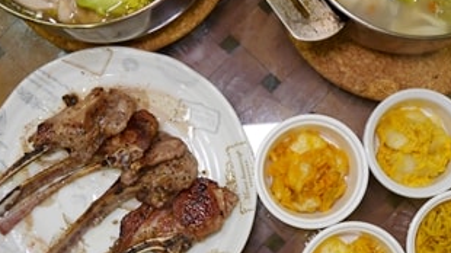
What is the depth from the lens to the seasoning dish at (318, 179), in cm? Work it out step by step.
Edges: (312, 113), (312, 230)
Real size parallel to the image plane ≈ 8.9 cm
Apparent size = 230 − 113 = 117 px
Focal length ≈ 670 px
Depth = focal length × real size ÷ apparent size = 670 × 8.9 ÷ 117 = 51.0 cm
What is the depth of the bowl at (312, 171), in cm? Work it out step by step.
Edges: (312, 113), (312, 230)
Real size parallel to the image plane ≈ 8.9 cm
Apparent size = 230 − 113 = 117 px
Depth = focal length × real size ÷ apparent size = 670 × 8.9 ÷ 117 = 51.0 cm
